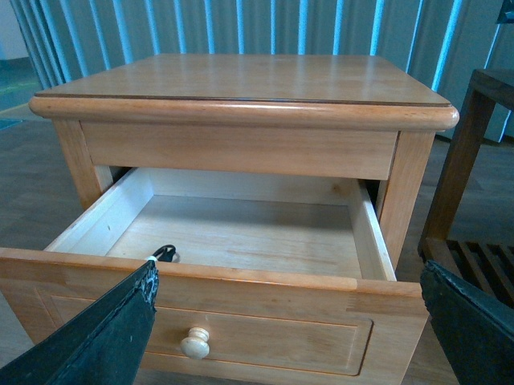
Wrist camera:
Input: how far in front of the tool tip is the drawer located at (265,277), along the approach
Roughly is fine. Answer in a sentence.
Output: The forward distance from the fingertips along the tool axis to the drawer located at (265,277) is 11 cm.
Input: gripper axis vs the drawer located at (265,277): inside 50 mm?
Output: no
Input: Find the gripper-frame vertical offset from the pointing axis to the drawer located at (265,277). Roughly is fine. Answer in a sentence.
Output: In the gripper's own frame, the vertical correction needed to align with the drawer located at (265,277) is 11 cm down.
